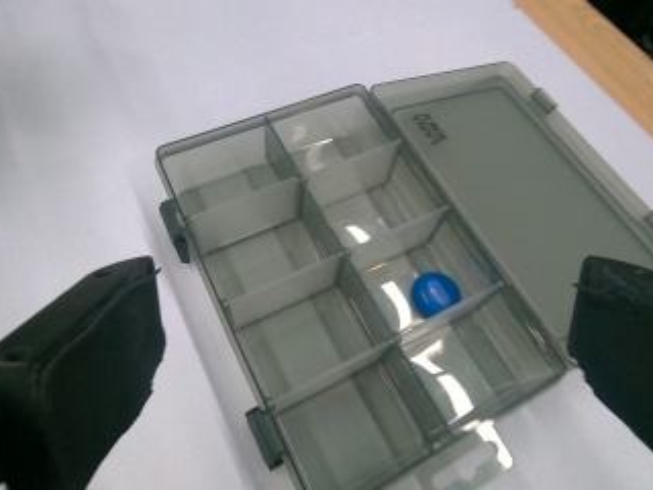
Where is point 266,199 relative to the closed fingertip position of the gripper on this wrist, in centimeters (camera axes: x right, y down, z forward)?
(-4.0, -3.1, 12.4)

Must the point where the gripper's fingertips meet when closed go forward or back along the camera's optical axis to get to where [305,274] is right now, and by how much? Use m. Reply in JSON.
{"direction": "forward", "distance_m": 0.104}

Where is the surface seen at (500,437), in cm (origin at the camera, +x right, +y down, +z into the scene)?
(8.9, 9.9, 22.7)

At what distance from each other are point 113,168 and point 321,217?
0.468ft

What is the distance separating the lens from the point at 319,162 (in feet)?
0.959

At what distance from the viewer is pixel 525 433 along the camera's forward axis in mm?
229

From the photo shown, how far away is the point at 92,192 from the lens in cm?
26.8

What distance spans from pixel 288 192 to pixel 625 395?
189 millimetres

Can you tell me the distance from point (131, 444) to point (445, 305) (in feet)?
0.570

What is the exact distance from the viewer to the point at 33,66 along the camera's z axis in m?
0.308

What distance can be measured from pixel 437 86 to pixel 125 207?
22.2 centimetres

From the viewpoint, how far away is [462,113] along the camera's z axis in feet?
1.018

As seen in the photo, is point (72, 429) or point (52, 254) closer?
point (72, 429)

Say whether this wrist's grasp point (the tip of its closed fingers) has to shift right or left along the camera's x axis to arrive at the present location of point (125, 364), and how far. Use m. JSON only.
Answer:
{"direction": "left", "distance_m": 0.042}

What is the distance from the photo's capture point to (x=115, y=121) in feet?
0.964

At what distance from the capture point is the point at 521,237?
10.83 inches

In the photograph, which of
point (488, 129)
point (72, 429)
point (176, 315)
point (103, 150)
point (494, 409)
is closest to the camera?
point (72, 429)

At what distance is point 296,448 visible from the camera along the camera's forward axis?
21.4 centimetres

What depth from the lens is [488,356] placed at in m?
0.243

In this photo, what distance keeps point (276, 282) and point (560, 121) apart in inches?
9.67

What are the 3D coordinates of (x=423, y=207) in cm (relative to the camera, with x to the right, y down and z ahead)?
(6.2, -2.4, 28.4)

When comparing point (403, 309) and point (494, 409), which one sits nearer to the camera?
point (494, 409)

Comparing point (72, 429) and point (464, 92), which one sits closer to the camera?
point (72, 429)

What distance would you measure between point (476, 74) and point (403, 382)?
0.231m

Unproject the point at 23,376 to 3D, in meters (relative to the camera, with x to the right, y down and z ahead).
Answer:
(-0.038, 0.017, 0.055)

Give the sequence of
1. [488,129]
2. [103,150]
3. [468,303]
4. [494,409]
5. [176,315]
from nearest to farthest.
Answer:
[494,409]
[468,303]
[176,315]
[103,150]
[488,129]

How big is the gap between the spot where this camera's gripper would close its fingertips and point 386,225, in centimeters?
16.7
